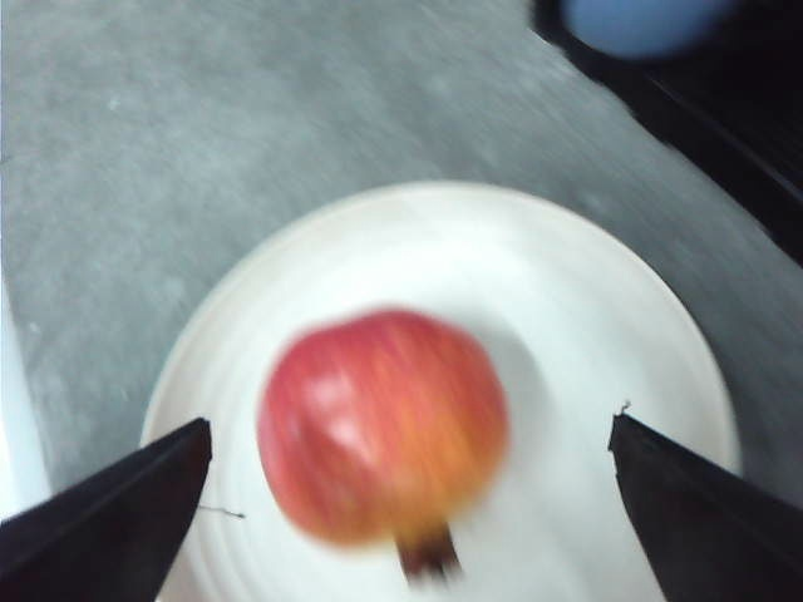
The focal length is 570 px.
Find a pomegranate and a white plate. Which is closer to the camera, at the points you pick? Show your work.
Pomegranate: at (383, 419), depth ≈ 15.9 cm
White plate: at (584, 331), depth ≈ 21.7 cm
Depths: 15.9 < 21.7
Closer to the camera: pomegranate
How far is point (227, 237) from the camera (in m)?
0.272
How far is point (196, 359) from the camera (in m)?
0.231
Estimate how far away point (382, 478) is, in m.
0.157
